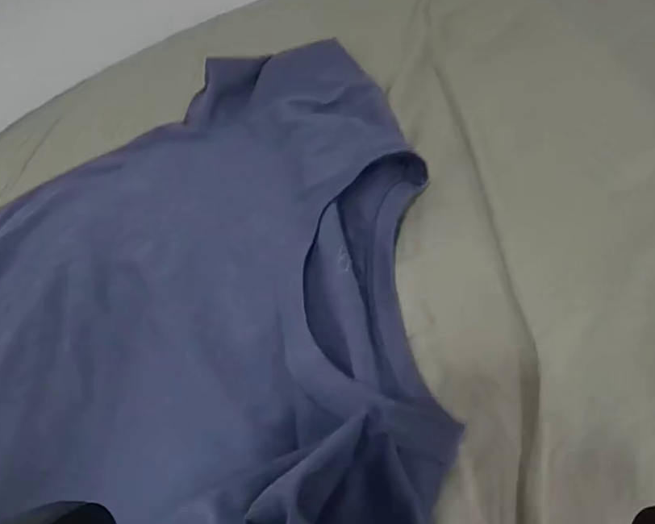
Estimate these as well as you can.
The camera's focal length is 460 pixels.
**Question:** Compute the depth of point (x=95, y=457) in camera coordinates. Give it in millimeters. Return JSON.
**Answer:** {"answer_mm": 241}

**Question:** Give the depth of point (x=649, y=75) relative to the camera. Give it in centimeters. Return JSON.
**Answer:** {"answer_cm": 31.6}

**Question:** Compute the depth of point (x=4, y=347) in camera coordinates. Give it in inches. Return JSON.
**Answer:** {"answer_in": 13.4}

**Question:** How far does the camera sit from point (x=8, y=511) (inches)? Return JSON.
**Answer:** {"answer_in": 8.9}

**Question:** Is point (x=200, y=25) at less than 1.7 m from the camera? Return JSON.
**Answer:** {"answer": true}

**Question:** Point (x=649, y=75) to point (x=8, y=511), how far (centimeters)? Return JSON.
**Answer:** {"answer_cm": 60.2}

